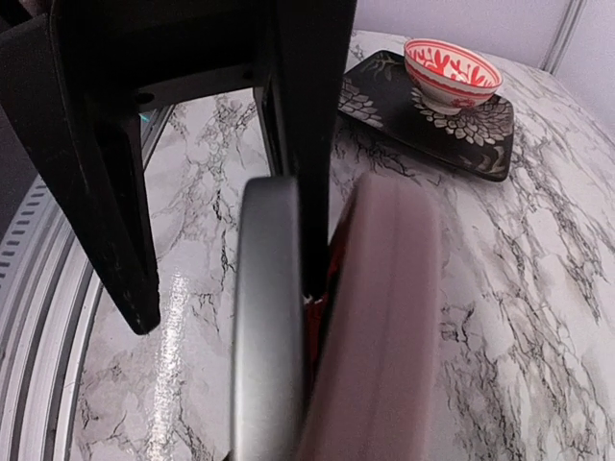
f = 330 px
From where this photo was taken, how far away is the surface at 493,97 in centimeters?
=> Its depth is about 34.9 centimetres.
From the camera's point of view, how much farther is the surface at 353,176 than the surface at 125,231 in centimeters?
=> About 20.4 centimetres further away.
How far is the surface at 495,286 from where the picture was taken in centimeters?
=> Estimated at 21.2 centimetres.
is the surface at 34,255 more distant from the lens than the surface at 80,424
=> yes
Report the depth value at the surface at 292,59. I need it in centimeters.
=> Its depth is about 5.8 centimetres.
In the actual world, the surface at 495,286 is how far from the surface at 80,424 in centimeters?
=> Straight line: 28.9 centimetres.
